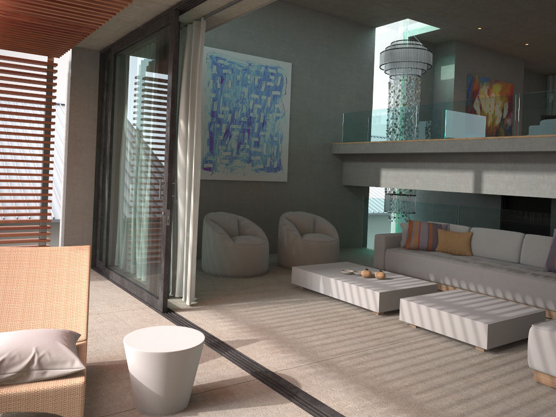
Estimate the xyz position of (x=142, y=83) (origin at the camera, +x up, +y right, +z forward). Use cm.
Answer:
(137, -149, 543)

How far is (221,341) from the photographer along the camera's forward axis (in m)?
4.17

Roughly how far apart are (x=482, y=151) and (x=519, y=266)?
5.48 ft

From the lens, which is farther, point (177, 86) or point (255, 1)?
point (177, 86)

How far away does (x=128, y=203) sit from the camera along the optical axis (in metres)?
5.77

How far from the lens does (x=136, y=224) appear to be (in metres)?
5.53

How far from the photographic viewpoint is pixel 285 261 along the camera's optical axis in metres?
7.34

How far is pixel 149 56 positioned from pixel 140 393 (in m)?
3.58

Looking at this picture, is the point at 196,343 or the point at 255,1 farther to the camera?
the point at 255,1

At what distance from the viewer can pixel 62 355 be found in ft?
8.93

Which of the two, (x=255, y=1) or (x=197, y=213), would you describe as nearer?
(x=255, y=1)

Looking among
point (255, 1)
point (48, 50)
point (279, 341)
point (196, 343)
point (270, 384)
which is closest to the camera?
point (196, 343)

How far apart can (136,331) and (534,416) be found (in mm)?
2429

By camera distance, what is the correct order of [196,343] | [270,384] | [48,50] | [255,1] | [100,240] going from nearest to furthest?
[196,343] → [270,384] → [255,1] → [48,50] → [100,240]

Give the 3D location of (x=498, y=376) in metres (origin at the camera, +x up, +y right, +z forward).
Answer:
(-1.19, 1.57, 3.67)

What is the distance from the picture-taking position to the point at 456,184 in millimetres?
7418

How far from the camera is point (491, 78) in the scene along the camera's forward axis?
11.1 m

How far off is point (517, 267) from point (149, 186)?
4219 millimetres

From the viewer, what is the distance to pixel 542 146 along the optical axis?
19.9ft

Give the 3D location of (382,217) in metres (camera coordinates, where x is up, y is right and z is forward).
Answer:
(-0.15, 1.93, 9.31)

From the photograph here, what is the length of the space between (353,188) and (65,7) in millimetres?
6386

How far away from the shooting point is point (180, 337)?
3.09 meters

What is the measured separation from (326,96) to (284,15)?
1635 millimetres
